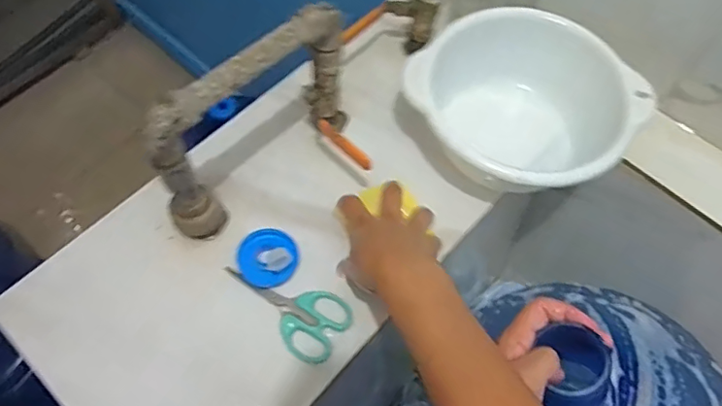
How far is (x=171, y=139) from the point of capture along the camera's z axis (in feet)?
1.28

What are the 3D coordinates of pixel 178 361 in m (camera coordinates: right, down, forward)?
(-0.159, 0.138, 0.471)

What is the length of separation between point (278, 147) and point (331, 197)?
80 millimetres

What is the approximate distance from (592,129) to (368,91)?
263mm

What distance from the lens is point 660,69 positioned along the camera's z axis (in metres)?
0.57

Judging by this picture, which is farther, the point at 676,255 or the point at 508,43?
the point at 676,255

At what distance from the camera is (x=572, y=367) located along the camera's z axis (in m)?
0.39

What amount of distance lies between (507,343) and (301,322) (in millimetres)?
187

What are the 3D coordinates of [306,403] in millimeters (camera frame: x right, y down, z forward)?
(-46, 169, 458)

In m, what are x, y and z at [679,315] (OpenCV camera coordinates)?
(0.373, 0.131, 0.635)

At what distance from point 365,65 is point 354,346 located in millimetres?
352

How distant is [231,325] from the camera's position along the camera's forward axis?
484 mm

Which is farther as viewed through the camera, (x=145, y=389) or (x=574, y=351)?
(x=145, y=389)

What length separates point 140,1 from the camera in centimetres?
167.0

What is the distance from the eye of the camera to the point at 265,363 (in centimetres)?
47.0

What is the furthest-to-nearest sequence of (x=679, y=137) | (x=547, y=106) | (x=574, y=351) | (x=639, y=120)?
(x=679, y=137)
(x=547, y=106)
(x=639, y=120)
(x=574, y=351)

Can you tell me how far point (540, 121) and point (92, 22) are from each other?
152.6cm

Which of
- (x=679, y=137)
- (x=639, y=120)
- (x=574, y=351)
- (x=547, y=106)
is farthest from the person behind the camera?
(x=679, y=137)

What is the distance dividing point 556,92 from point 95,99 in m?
1.56

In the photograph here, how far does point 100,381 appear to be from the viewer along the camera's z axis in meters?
0.46

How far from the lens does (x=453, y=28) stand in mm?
534

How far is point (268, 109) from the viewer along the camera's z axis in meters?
0.59
